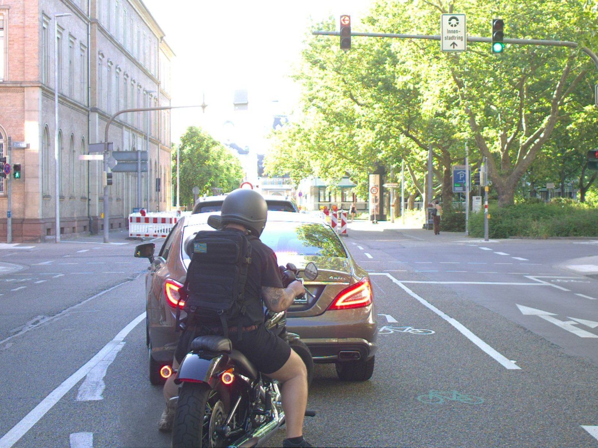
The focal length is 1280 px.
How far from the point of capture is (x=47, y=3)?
48.1 m

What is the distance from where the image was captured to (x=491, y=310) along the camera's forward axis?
18462 mm

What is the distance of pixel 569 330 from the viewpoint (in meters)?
15.6

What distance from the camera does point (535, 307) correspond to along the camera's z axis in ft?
63.2

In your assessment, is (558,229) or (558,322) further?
(558,229)

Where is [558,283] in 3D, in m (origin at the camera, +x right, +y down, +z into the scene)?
(5.10, 1.17, 25.21)

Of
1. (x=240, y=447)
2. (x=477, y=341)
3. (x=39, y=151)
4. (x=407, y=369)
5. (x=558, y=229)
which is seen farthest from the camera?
(x=558, y=229)

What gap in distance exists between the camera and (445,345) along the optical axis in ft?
45.0

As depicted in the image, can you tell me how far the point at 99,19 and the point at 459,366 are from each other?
5028 cm

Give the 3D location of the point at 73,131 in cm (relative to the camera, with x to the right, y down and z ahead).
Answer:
(-942, -385, 5352)

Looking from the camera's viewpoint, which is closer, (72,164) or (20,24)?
(20,24)

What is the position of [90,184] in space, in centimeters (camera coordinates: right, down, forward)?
(-937, -174, 5757)

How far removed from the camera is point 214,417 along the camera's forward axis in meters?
6.65

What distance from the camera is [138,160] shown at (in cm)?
6464

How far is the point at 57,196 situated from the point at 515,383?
133 feet

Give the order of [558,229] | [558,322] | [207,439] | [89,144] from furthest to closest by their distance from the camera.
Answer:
1. [89,144]
2. [558,229]
3. [558,322]
4. [207,439]

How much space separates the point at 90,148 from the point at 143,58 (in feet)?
60.8

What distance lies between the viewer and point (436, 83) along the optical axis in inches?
2399

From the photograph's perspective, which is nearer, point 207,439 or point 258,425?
point 207,439

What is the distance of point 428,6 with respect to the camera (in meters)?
51.6

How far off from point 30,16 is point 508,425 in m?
42.0

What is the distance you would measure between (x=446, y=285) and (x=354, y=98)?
56438 mm

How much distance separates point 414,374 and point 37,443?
13.6 ft
